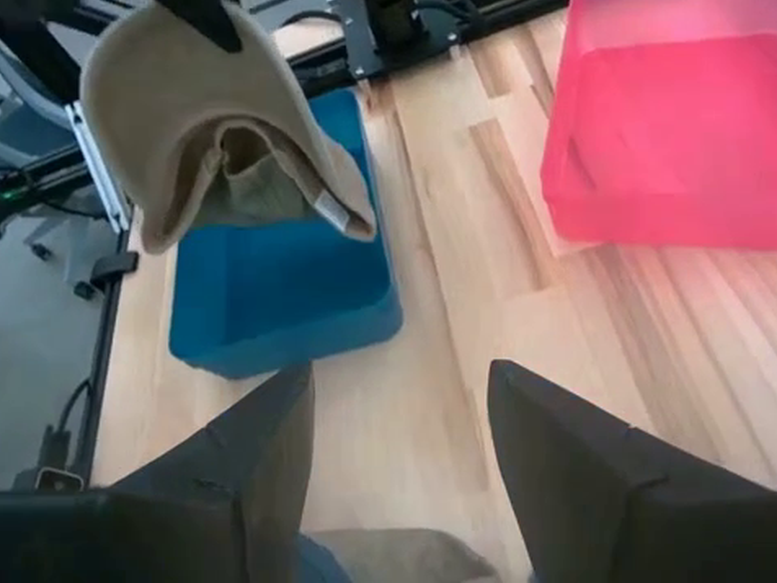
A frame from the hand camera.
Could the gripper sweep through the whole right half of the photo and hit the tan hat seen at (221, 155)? no
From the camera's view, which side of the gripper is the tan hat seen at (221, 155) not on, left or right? right
